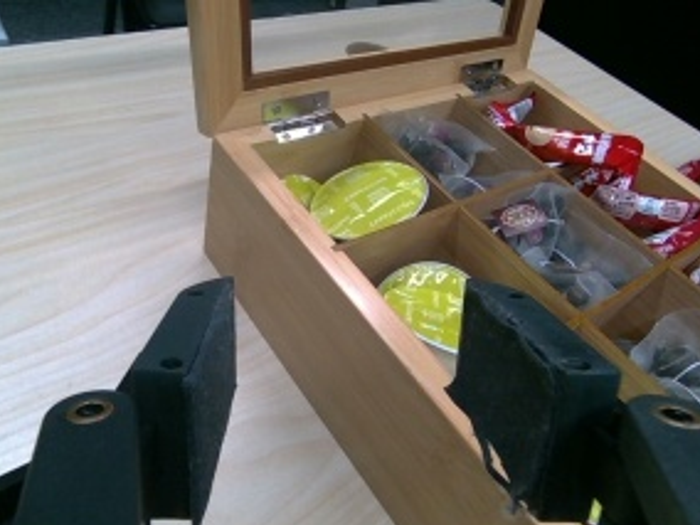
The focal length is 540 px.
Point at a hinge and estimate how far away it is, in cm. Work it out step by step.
Location: (297, 117)
Endpoints: (295, 96), (304, 137)
Apparent size = √((304 - 295)² + (137 - 96)²) = 42 px
Real size ≈ 2.0 cm
Depth = focal length × real size / apparent size = 540 × 2.0 / 42 = 25.7 cm
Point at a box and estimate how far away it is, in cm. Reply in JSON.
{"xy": [370, 373], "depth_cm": 19.4}
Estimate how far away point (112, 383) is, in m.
0.231
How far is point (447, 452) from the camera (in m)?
0.172
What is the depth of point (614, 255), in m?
0.246
